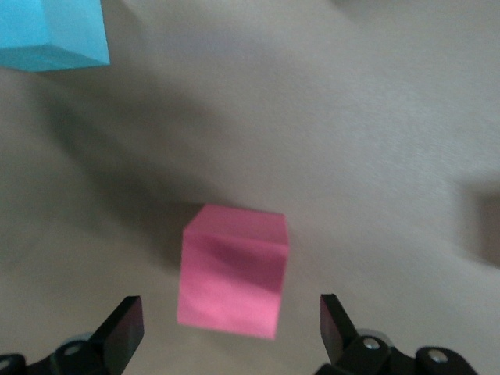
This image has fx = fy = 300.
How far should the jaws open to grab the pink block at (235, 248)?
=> about 5.6 centimetres
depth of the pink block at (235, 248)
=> about 16.3 centimetres
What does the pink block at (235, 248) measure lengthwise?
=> about 7.9 centimetres
